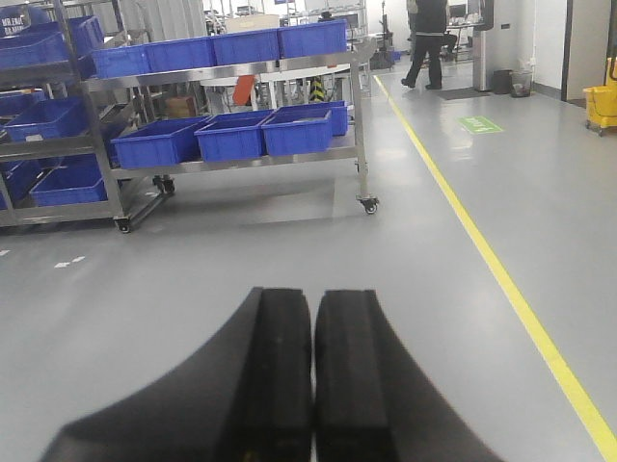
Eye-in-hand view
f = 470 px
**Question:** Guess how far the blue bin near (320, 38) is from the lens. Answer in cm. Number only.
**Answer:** 242.5

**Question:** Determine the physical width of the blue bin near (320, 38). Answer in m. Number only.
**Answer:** 0.161

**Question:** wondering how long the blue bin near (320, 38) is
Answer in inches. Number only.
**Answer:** 13.1

